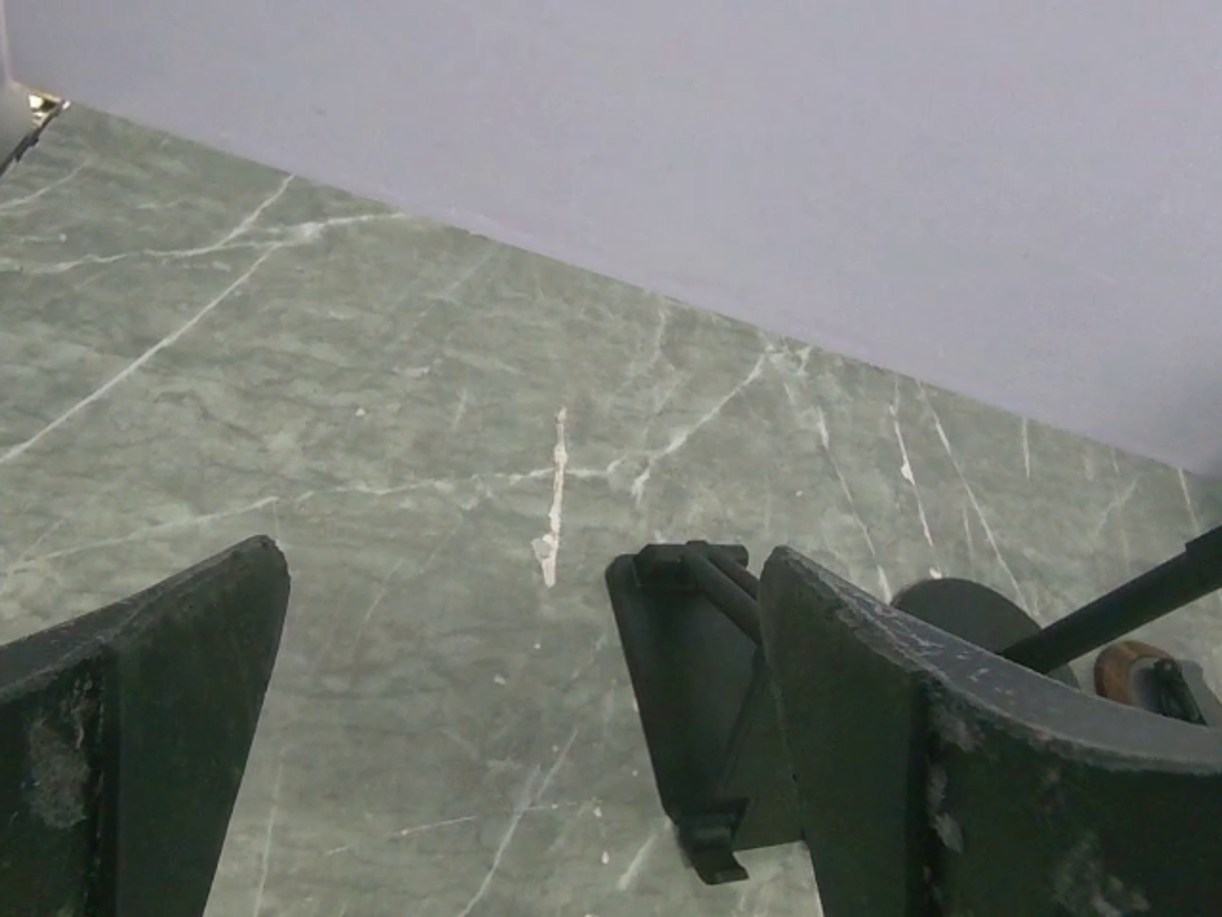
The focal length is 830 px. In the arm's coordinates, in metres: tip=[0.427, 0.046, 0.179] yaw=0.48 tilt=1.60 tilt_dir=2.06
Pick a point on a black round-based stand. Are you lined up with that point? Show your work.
Black round-based stand: pixel (951, 602)
Spot straight below the gripper: (364, 834)
Offset right in the picture ≈ 0.275 m
Offset up in the picture ≈ 0.138 m
Picture right, in the arm's axes = (cos(yaw), sin(yaw)) = (cos(0.48), sin(0.48)) = (0.887, 0.462)
Picture up, in the arm's axes = (-sin(yaw), cos(yaw)) = (-0.462, 0.887)
Move = offset right · picture right + offset up · picture up = 0.275 · (0.887, 0.462) + 0.138 · (-0.462, 0.887) = (0.180, 0.249) m
Goal = tip + move = (0.427, 0.046) + (0.180, 0.249) = (0.607, 0.295) m
Distance to move = √(0.180² + 0.249²) = 0.307 m
Lined up (within 0.02 m)? 0.307 ≥ 0.02, so no
